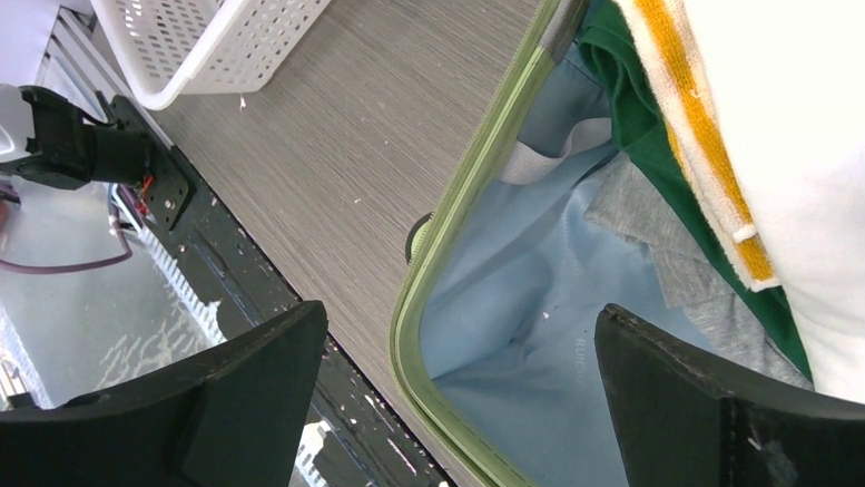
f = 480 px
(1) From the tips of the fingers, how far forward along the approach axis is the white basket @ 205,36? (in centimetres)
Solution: ~28.4 cm
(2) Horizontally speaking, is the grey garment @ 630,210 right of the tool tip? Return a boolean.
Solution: true
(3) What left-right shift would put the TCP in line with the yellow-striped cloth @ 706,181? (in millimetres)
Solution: 102 mm to the right
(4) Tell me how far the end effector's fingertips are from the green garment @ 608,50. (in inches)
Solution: ~6.3 in
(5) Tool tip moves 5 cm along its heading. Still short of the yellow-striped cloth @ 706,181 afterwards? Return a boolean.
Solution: true
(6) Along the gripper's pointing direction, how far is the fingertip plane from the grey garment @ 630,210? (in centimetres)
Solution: ~11.0 cm
